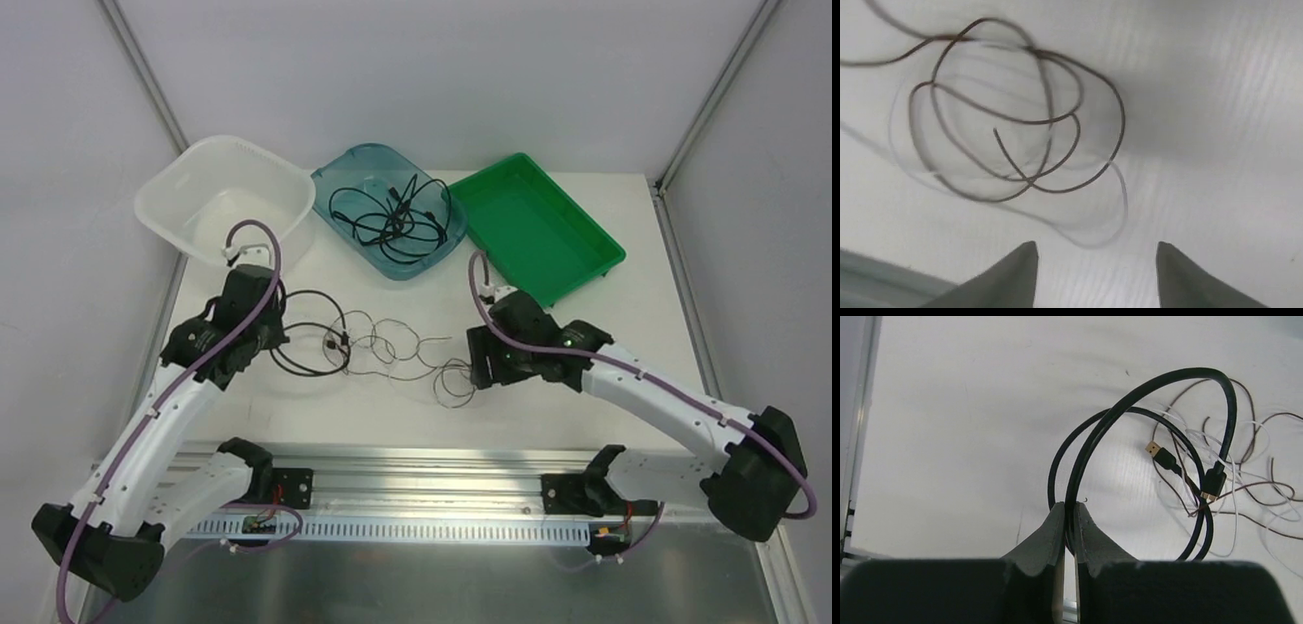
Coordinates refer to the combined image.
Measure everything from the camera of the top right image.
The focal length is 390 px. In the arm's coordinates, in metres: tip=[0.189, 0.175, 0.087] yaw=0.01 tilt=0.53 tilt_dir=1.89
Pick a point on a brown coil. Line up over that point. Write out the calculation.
Brown coil: at (1017, 115)
Spot straight below the gripper: (1119, 190)
Gap right in the image ~ -0.058 m
Gap up in the image ~ 0.041 m
Image right, in the arm's axes = (cos(yaw), sin(yaw)) = (cos(0.01), sin(0.01)) = (1.000, 0.010)
Image up, in the arm's axes = (-sin(yaw), cos(yaw)) = (-0.010, 1.000)
Move = gap right * image right + gap up * image up = -0.058 * (1.000, 0.010) + 0.041 * (-0.010, 1.000) = (-0.058, 0.040) m
Goal = tip + move = (0.189, 0.175) + (-0.058, 0.040) = (0.131, 0.215) m
Distance to move = sqrt((-0.058)**2 + 0.040**2) = 0.070 m
Already lined up (within 0.02 m)? 0.070 >= 0.02, so no
